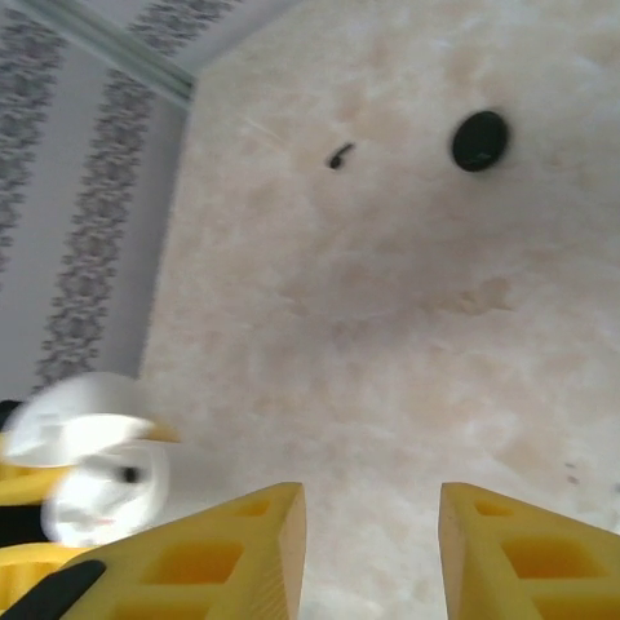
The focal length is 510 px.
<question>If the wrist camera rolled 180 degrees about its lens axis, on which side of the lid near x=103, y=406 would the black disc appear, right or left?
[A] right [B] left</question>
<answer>[B]</answer>
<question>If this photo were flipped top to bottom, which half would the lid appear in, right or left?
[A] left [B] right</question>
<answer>[A]</answer>
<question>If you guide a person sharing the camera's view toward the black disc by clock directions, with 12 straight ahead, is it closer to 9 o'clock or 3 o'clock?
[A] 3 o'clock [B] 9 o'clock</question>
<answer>[A]</answer>
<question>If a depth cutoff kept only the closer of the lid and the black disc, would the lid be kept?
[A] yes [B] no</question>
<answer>[A]</answer>
